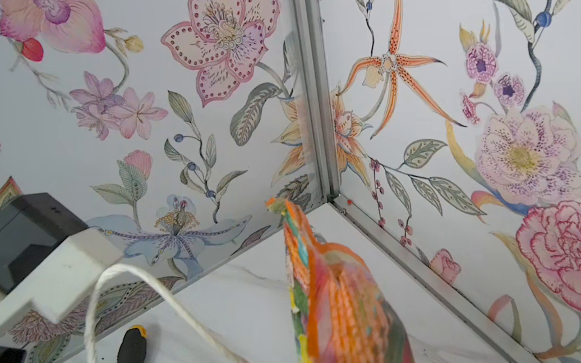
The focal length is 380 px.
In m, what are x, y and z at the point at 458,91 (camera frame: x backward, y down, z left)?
(-0.392, -0.096, -0.188)

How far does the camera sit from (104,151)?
0.535 metres

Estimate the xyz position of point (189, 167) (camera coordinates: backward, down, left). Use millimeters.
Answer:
(-602, -21, 142)

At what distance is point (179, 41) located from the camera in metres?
0.514

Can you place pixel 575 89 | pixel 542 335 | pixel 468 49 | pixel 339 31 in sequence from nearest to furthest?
pixel 575 89
pixel 468 49
pixel 542 335
pixel 339 31

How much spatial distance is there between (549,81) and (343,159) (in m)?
0.408

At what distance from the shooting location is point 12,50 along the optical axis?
0.447 m

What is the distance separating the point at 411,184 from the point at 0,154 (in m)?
0.491

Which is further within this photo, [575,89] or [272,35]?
[272,35]

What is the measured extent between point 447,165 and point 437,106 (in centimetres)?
7.4

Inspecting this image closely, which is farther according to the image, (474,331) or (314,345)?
(474,331)

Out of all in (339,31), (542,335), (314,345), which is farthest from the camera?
(339,31)

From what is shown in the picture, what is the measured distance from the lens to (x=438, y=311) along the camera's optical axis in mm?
490

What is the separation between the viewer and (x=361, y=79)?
1.754 ft

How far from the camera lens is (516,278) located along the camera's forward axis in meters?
0.423

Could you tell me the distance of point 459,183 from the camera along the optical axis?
0.446m

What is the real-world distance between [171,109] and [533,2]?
449 millimetres

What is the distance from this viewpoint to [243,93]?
0.587 meters

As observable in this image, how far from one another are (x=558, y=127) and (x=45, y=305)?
379 millimetres

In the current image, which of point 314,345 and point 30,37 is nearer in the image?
point 314,345

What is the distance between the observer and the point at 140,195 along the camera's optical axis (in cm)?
58.6

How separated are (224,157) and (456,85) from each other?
369mm

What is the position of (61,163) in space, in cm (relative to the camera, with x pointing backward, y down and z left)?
(-51.9, -2.1, 26.6)
